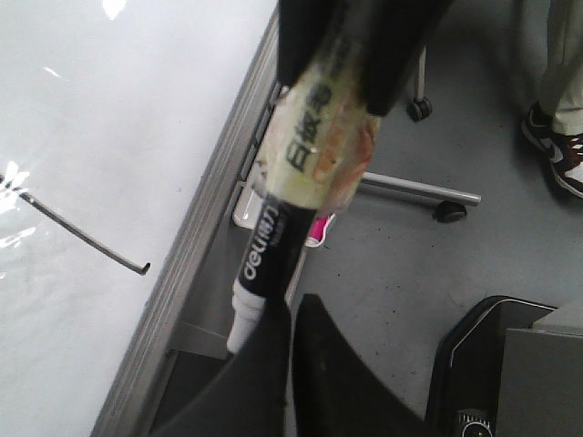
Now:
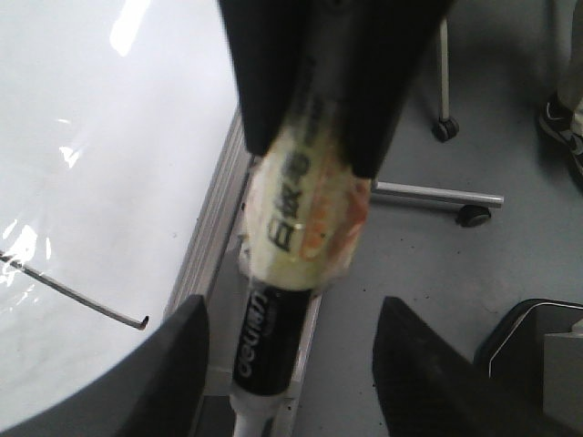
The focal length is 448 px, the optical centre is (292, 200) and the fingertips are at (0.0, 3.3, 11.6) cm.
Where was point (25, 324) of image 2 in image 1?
[32, 257]
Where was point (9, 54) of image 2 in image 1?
out of view
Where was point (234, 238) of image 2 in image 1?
[233, 202]
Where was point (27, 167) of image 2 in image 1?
[44, 108]
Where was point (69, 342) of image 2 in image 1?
[74, 279]
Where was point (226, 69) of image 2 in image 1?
[237, 35]
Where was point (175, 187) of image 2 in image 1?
[182, 143]
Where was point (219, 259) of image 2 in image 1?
[219, 216]
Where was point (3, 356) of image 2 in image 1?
[9, 286]
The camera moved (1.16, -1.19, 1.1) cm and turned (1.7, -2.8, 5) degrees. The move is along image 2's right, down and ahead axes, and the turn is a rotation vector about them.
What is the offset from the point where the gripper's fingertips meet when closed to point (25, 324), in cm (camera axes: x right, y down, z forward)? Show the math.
Same point in image 1: (32, 257)
Lens distortion: small
With the camera's turn undone = (32, 257) rotated by (-1.7, 2.8, -5) degrees = (66, 290)
Disparity in x = 66 - 25 = 41 px
Pixels from centre = 66 - 292 = -226 px
Depth = (focal length * move right - pixels from centre * move ahead) / disparity = (448 * 1.16 - (-226) * 1.1) / 41 = (519.68 - (-248.6)) / 41 = 768.28 / 41 = 18.7 cm
Right of the camera = (x - centre x) * depth / focal length = (25 - 292) * 18.7 / 448 = -11.1 cm
Down from the camera = (y - centre y) * depth / focal length = (324 - 200) * 18.7 / 448 = 5.2 cm
Offset = (right, down, depth) - fingertips = (-11.1, 5.2, 18.7) - (0.0, 3.3, 11.6) = (-11.1, 1.9, 7.1) cm
Would the fingertips close on that exact spot? no
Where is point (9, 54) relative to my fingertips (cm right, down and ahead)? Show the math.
Same point in image 1: out of view, so can't triangulate
Depth ≈ 19.7 cm
Right of the camera = (x - centre x) * depth / focal length = (9 - 292) * 19.7 / 448 = -12.4 cm
Down from the camera = (y - centre y) * depth / focal length = (54 - 200) * 19.7 / 448 = -6.4 cm
Offset = (right, down, depth) - fingertips = (-12.4, -6.4, 19.7) - (0.0, 3.3, 11.6) = (-12.4, -9.7, 8.1) cm
Would the fingertips close on that exact spot? no
